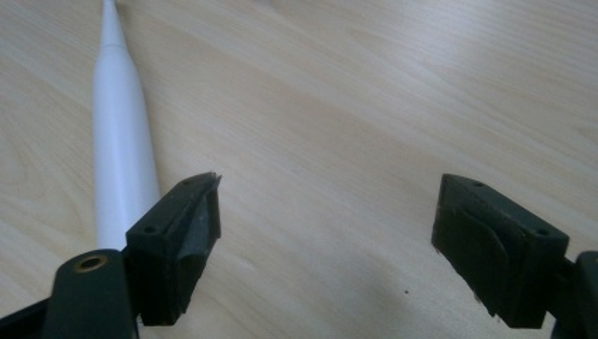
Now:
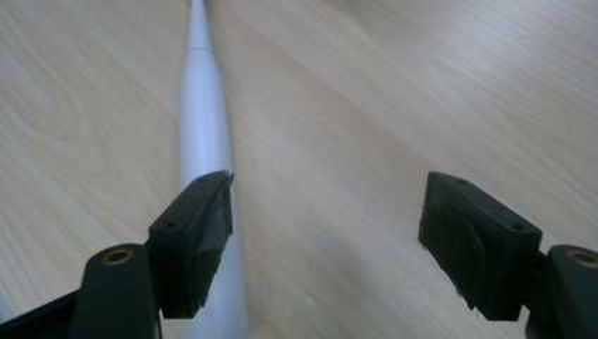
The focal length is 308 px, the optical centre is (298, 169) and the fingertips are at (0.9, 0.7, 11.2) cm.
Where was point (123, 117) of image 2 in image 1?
[40, 124]
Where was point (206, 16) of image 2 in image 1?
[120, 20]
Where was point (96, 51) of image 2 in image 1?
[10, 68]
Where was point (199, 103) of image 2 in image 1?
[112, 94]
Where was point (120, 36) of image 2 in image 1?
[35, 51]
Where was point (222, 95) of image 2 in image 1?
[138, 86]
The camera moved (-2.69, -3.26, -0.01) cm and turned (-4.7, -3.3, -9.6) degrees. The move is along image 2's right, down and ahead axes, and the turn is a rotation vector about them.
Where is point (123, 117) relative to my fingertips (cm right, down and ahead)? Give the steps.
Same point in image 1: (40, 124)
Lens distortion: small
Corrected for the turn = (40, 124) rotated by (4.7, 3.3, 9.6) degrees = (77, 60)
Parallax in y = 60 - 117 = -57 px
Pixels from centre = 60 - 169 = -109 px
Depth = (focal length * move down - pixels from centre * move ahead) / parallax = (308 * (-3.26) - (-109) * (-0.01)) / (-57) = (-1004.08 - 1.09) / (-57) = -1005.17 / (-57) = 17.6 cm
Right of the camera = (x - centre x) * depth / focal length = (123 - 298) * 17.6 / 308 = -10.0 cm
Down from the camera = (y - centre y) * depth / focal length = (117 - 169) * 17.6 / 308 = -3.0 cm
Offset = (right, down, depth) - fingertips = (-10.0, -3.0, 17.6) - (0.9, 0.7, 11.2) = (-10.9, -3.7, 6.4) cm
Between the fingers? no
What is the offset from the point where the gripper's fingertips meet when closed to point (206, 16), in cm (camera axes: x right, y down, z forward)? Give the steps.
Same point in image 1: (120, 20)
Lens distortion: small
Corrected for the turn = (120, 20) rotated by (4.7, 3.3, 9.6) degrees = (165, -35)
Parallax in y = -35 - 16 = -51 px
Pixels from centre = -35 - 169 = -204 px
Depth = (focal length * move down - pixels from centre * move ahead) / parallax = (308 * (-3.26) - (-204) * (-0.01)) / (-51) = (-1004.08 - 2.04) / (-51) = -1006.12 / (-51) = 19.7 cm
Right of the camera = (x - centre x) * depth / focal length = (206 - 298) * 19.7 / 308 = -5.9 cm
Down from the camera = (y - centre y) * depth / focal length = (16 - 169) * 19.7 / 308 = -9.8 cm
Offset = (right, down, depth) - fingertips = (-5.9, -9.8, 19.7) - (0.9, 0.7, 11.2) = (-6.8, -10.5, 8.5) cm
Between the fingers? no
